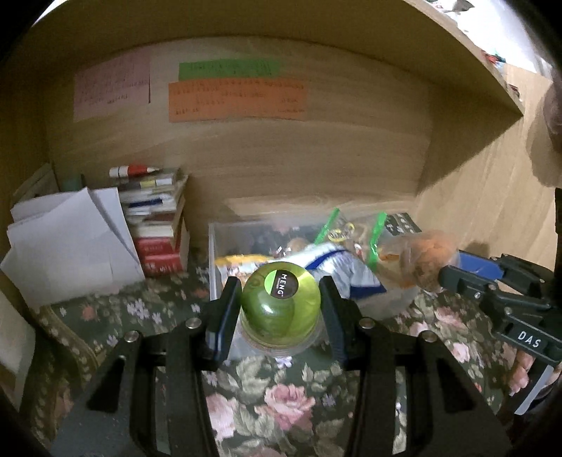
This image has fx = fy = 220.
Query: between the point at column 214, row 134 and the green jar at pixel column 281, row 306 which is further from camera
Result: the point at column 214, row 134
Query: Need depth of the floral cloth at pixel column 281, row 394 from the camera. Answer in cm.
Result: 16.7 centimetres
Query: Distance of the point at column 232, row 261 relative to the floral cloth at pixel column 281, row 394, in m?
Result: 0.156 metres
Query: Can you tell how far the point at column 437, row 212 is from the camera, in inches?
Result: 15.5 inches
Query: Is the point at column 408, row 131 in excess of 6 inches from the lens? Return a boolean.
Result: true
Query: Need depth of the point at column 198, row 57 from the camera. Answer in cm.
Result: 21.0 centimetres
